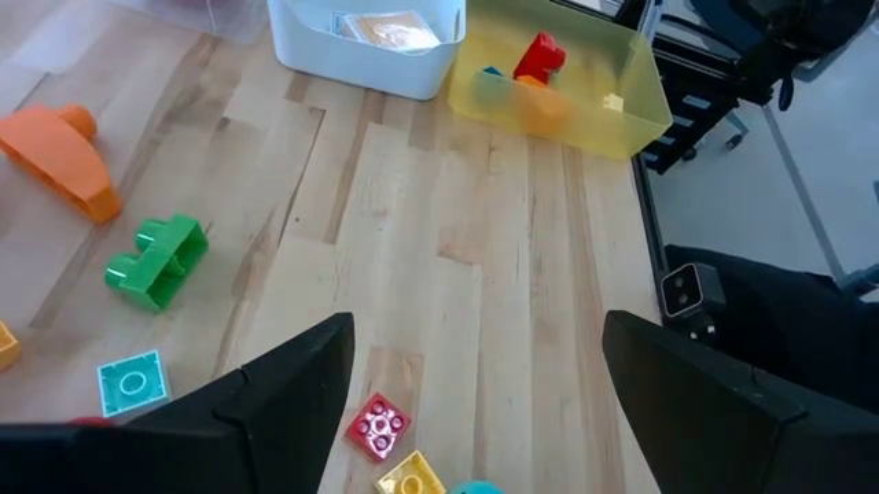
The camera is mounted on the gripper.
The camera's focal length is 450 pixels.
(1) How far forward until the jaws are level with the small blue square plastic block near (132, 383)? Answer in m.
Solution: 0.126 m
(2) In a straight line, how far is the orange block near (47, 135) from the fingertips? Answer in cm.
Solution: 38.1 cm
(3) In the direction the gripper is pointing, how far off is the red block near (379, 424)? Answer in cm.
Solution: 14.3 cm
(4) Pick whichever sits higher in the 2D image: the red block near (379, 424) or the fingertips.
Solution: the fingertips
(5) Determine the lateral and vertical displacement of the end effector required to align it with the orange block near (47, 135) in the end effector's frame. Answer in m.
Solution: 0.300 m to the left, 0.025 m up
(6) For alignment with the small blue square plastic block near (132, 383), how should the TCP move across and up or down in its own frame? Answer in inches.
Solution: 7.8 in to the left, 4.4 in down
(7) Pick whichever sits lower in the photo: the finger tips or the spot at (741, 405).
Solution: the spot at (741, 405)
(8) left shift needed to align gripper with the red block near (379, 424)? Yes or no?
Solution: yes
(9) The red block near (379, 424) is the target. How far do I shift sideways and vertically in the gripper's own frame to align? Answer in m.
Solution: 0.053 m to the left, 0.156 m down
